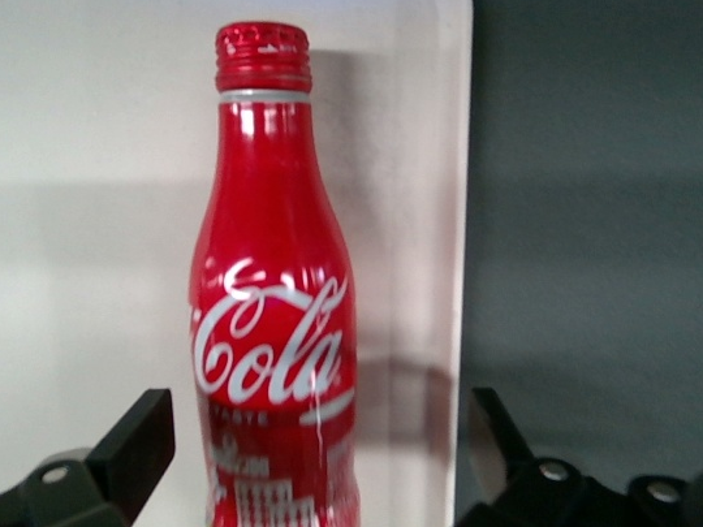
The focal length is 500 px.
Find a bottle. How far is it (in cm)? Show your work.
Location: (270, 305)
Edges: (190, 282), (352, 278)
Size in pixels = √((352 − 190)² + (282 − 278)²) = 162 px
Physical size ≈ 4.8 cm
Distance = focal length × physical size / size in pixels = 500 × 4.8 / 162 = 14.8 cm
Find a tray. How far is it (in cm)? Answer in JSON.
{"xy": [56, 108], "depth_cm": 19.3}
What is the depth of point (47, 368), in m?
0.207
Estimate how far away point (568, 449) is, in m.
0.194
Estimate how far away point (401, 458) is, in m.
0.197
